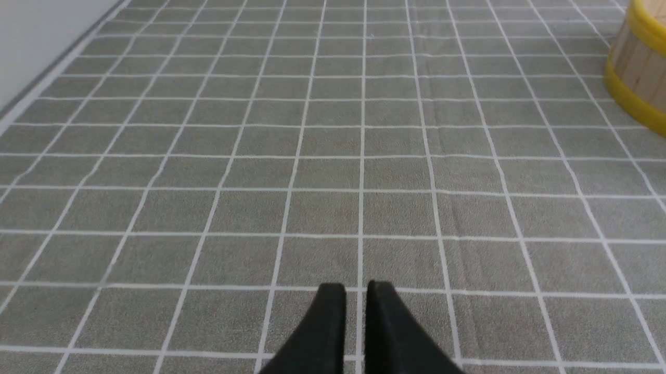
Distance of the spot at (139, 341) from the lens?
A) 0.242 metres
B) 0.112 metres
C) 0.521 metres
A
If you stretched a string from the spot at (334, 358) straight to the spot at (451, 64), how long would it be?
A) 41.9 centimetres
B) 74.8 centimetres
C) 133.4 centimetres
A
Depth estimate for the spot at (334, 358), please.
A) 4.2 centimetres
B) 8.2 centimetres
B
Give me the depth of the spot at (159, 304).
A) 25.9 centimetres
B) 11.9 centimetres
A
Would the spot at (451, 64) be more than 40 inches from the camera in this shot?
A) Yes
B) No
B
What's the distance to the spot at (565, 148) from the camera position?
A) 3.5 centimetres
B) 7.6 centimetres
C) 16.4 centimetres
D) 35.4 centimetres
D
